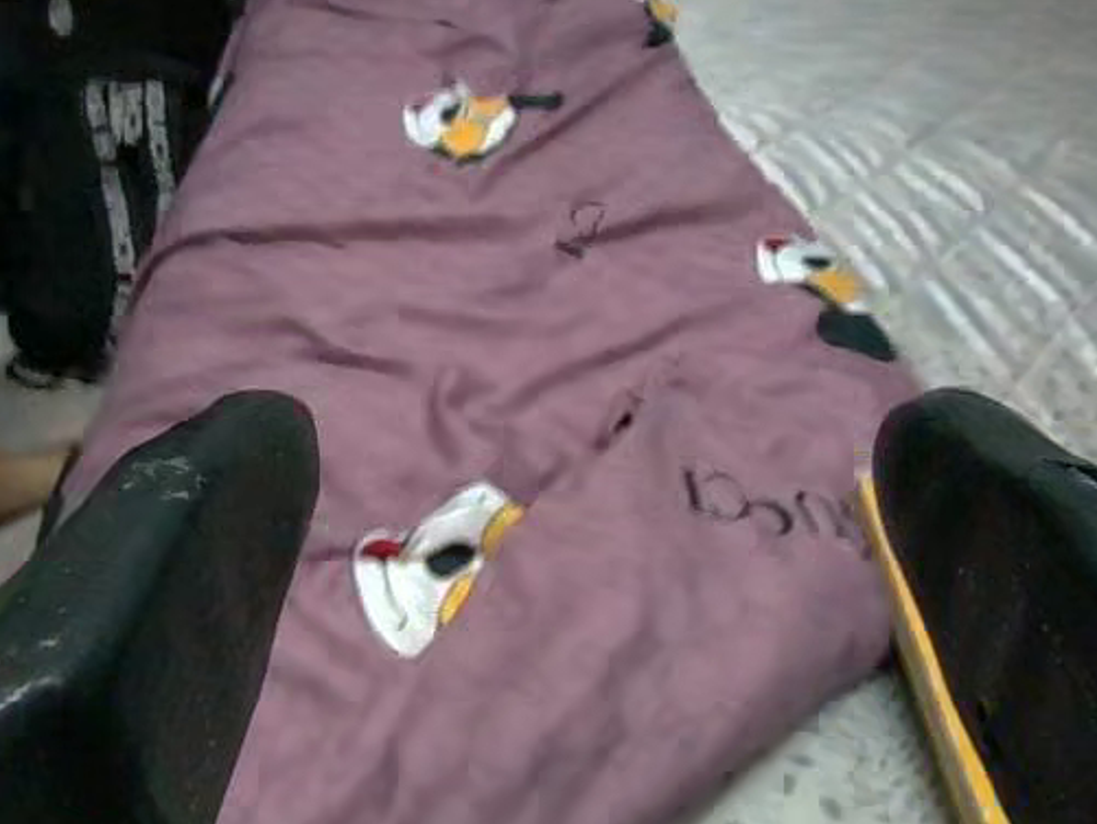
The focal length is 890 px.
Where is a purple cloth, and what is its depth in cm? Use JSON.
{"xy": [546, 321], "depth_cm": 49.5}
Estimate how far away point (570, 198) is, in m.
0.603
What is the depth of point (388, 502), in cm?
38.2
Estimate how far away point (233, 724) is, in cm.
8.0
